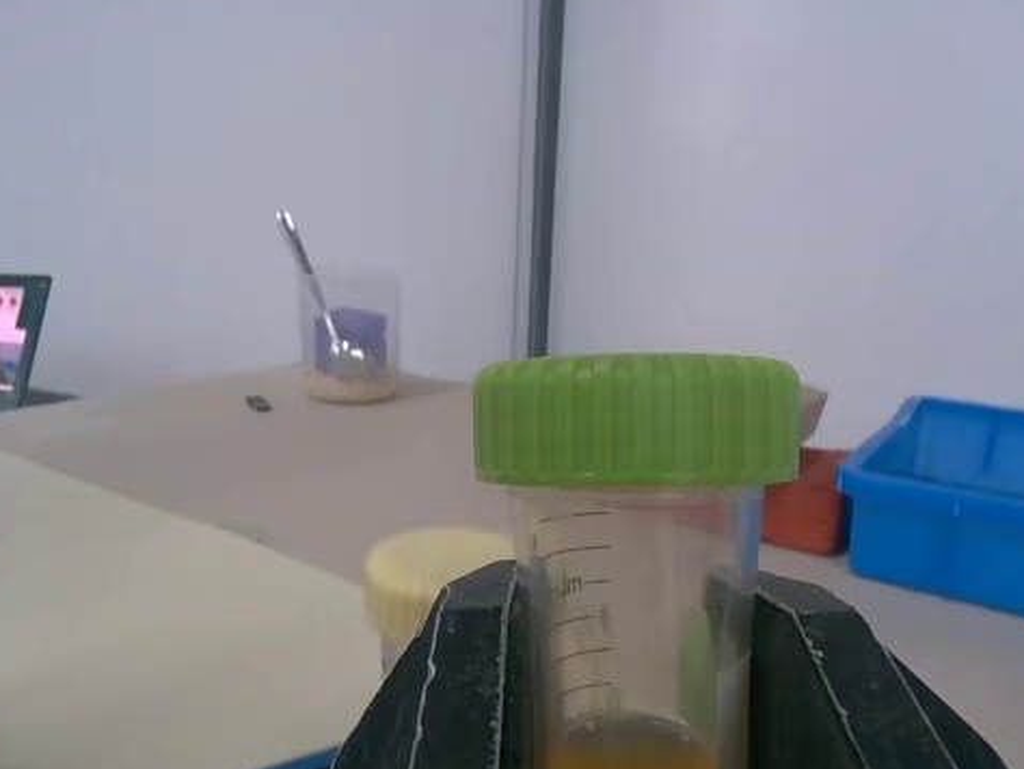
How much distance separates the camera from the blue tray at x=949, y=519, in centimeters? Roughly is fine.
around 41 centimeters

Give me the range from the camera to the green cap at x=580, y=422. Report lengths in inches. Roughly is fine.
around 3 inches

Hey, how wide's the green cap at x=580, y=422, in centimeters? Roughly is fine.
around 1 centimeter

